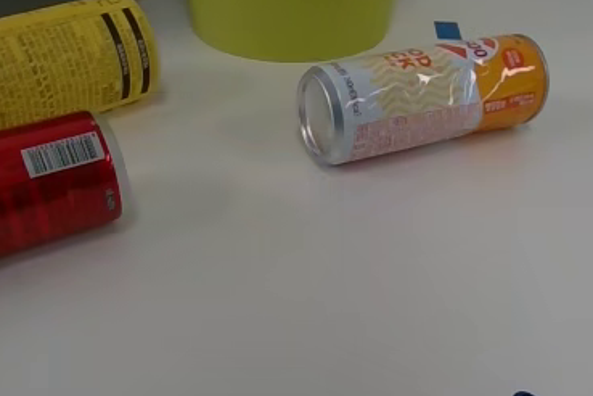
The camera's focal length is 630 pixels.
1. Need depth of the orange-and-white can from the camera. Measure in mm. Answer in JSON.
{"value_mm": 324}
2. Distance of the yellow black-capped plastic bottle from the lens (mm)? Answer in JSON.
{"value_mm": 328}
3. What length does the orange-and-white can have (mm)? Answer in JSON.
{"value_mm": 139}
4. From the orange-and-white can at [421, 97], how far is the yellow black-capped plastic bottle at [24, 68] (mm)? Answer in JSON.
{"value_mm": 207}
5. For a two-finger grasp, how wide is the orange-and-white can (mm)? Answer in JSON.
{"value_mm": 50}
